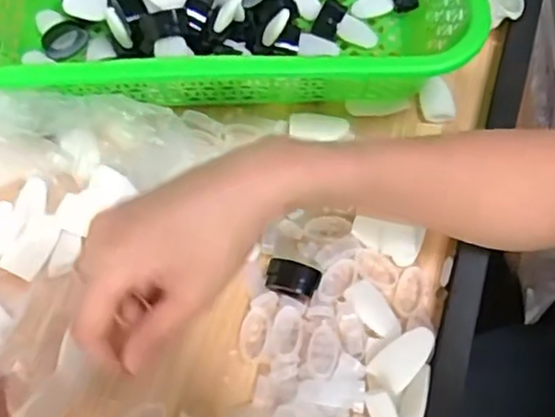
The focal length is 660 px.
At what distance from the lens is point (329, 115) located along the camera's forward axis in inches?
18.88

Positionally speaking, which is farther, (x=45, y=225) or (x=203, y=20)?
(x=203, y=20)

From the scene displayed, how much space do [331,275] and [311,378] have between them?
0.235 feet

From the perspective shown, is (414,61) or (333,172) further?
(414,61)

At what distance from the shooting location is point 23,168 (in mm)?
441

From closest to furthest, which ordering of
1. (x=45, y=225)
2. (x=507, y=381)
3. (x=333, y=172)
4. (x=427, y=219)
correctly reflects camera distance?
(x=333, y=172)
(x=427, y=219)
(x=45, y=225)
(x=507, y=381)

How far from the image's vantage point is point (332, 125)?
1.550 feet

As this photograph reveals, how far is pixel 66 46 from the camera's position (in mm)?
516

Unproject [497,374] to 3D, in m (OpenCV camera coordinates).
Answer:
(0.163, 0.123, 0.481)

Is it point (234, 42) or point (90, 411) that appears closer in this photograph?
point (90, 411)

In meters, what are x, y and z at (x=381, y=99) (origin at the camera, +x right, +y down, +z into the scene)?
(0.076, -0.080, 0.482)

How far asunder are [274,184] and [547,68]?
0.362 meters

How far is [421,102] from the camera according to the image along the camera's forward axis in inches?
18.89

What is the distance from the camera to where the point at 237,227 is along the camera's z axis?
1.041 ft

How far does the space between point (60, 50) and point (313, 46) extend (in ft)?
0.637

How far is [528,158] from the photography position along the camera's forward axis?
1.214 feet

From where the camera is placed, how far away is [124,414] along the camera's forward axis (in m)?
0.395

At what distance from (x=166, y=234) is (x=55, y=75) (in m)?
0.164

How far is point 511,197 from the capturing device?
0.371 metres

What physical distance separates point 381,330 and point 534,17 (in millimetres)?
272

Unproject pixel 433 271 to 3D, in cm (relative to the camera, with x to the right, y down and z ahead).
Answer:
(10.3, 4.1, 43.0)

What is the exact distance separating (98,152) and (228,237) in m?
0.169

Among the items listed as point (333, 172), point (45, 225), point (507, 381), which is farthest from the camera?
point (507, 381)
